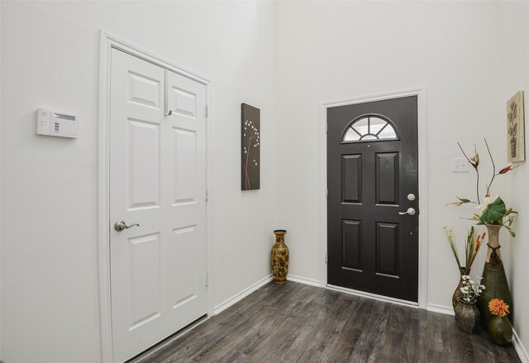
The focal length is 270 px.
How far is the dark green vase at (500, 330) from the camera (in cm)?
196.6
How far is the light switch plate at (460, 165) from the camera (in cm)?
244.5
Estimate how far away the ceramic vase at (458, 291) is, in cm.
231.8
